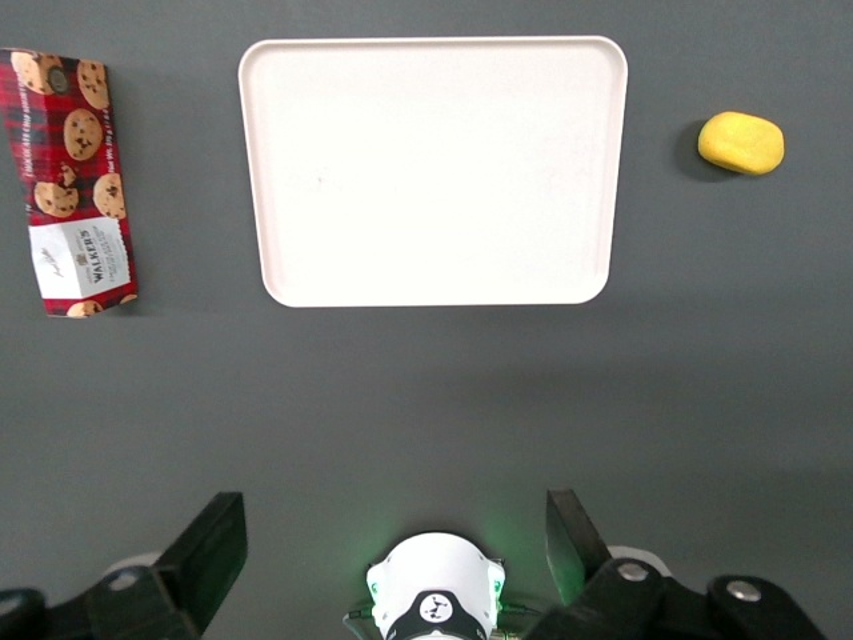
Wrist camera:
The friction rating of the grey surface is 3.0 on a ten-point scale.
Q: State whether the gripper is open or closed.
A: Open
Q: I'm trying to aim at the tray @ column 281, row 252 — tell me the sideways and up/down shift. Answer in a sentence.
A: Jog 0.148m left and 0.065m up.
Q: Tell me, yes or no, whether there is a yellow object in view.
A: Yes
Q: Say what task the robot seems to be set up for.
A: Probably sorting or moving items
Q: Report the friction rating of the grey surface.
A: The grey surface has a friction rating of 3.0 on a ten-point scale.
